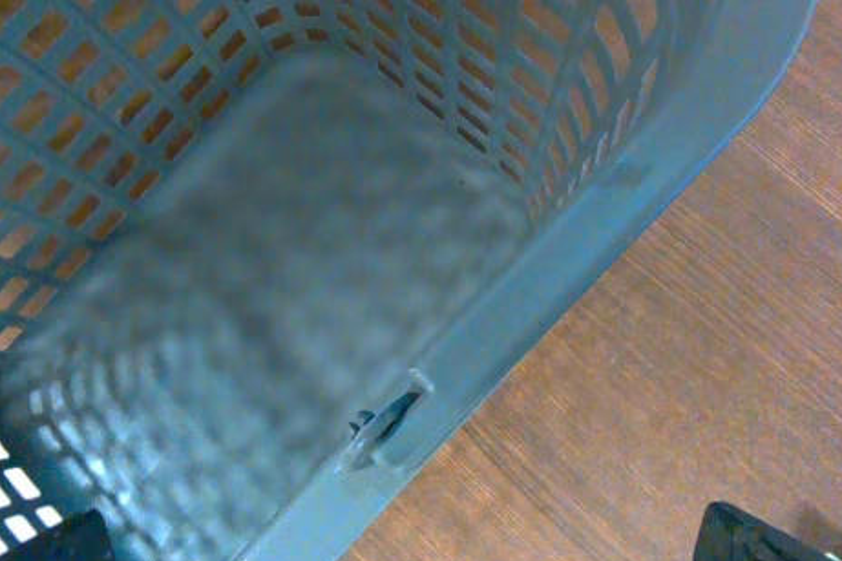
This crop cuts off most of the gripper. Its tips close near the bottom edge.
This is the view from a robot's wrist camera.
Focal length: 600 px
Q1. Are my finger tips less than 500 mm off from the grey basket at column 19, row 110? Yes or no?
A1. yes

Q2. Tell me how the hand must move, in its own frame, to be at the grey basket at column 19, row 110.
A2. left: 193 mm, up: 42 mm, forward: 237 mm

